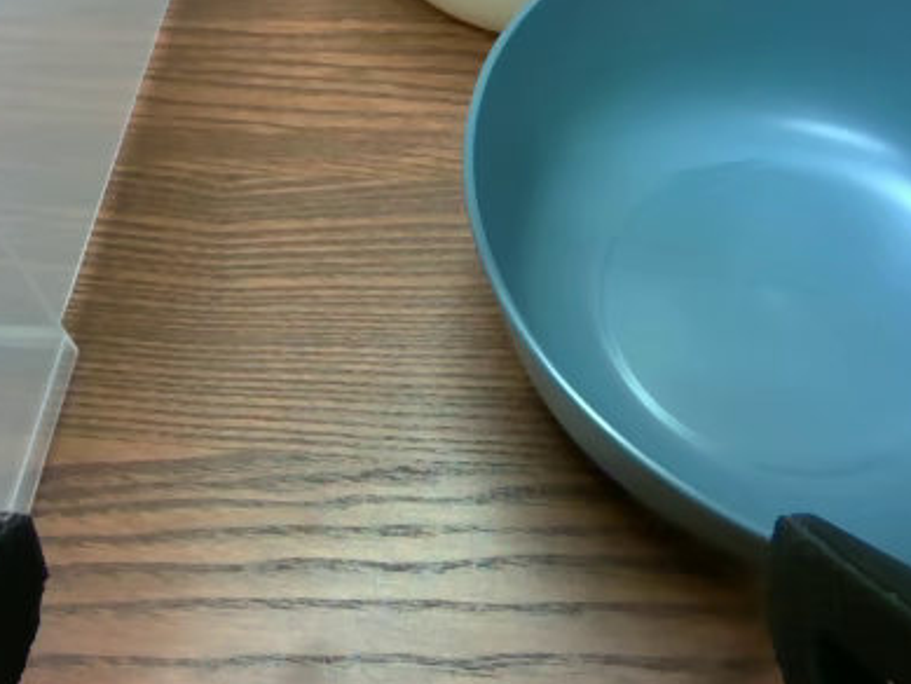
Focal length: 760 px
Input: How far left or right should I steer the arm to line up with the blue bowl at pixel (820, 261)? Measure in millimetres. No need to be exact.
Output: 117 mm to the right
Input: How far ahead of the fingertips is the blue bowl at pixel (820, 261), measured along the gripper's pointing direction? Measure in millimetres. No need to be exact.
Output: 121 mm
